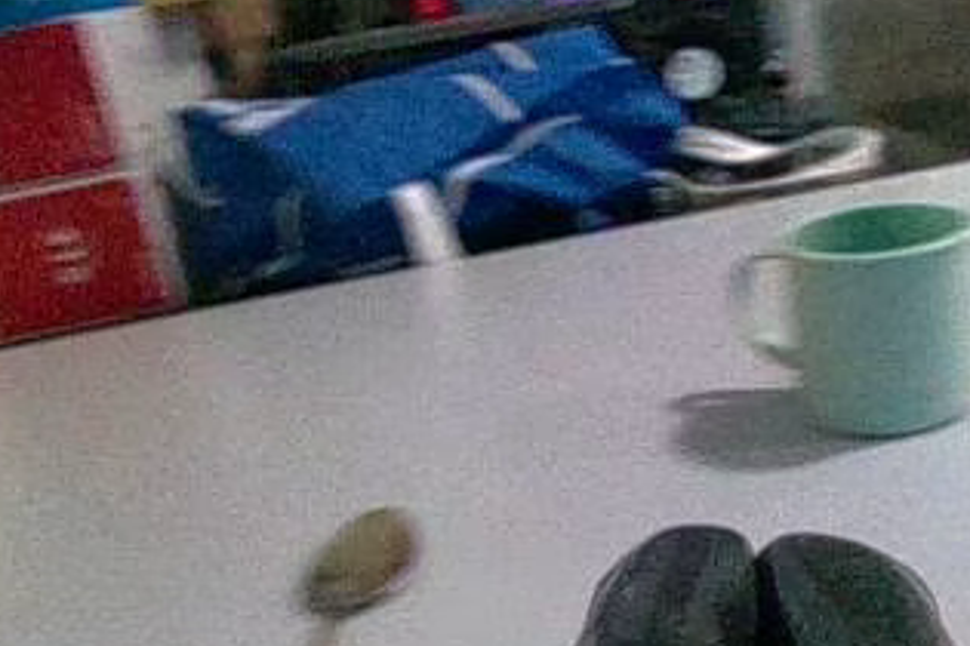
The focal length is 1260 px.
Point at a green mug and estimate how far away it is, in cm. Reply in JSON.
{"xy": [873, 346], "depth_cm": 50.0}
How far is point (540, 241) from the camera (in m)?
0.943
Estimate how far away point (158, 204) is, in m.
0.919
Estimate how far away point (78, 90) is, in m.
0.861
